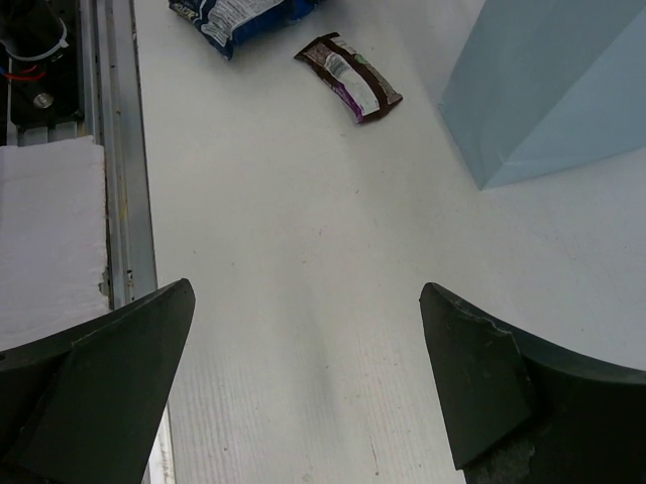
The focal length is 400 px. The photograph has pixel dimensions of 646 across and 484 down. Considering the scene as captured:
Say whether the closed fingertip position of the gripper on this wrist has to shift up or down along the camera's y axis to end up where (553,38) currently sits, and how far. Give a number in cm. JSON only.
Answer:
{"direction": "up", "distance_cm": 15.6}

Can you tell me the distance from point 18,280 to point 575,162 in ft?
1.776

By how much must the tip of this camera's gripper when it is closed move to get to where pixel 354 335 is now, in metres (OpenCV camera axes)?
(0.034, 0.059, 0.195)

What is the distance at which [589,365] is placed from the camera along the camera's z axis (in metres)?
0.074

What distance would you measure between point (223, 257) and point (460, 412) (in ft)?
0.950

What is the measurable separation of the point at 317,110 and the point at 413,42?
15.0cm

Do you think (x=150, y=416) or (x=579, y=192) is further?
(x=579, y=192)

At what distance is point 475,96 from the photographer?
35.9cm

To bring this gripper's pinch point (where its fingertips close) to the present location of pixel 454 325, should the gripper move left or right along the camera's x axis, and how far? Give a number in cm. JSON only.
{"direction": "right", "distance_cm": 4.5}

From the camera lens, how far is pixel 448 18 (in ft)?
1.556

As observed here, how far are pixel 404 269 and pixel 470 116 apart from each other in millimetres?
160

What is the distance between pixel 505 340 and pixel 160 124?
415 millimetres

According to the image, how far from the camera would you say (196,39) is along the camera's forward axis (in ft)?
1.488

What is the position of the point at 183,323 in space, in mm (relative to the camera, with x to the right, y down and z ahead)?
(-50, 27, 139)

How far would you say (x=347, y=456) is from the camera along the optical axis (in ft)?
1.023

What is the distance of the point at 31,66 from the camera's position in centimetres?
42.1

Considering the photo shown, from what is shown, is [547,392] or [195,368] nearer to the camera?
[547,392]

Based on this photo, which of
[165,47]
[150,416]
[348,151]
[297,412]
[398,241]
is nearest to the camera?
[150,416]

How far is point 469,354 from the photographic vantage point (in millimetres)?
103

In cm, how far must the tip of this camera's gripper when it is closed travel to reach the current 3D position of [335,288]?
21.0

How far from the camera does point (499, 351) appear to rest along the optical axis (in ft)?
0.284

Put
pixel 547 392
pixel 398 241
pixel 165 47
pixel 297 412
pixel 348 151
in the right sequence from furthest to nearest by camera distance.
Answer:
1. pixel 165 47
2. pixel 348 151
3. pixel 398 241
4. pixel 297 412
5. pixel 547 392

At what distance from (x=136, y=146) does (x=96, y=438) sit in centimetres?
38.4

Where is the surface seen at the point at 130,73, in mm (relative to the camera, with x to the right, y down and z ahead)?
(-221, -200, 448)

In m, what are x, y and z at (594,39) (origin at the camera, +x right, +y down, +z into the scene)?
(0.161, -0.124, 0.233)

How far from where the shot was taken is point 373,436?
31.7 cm

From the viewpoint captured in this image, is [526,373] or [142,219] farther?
[142,219]
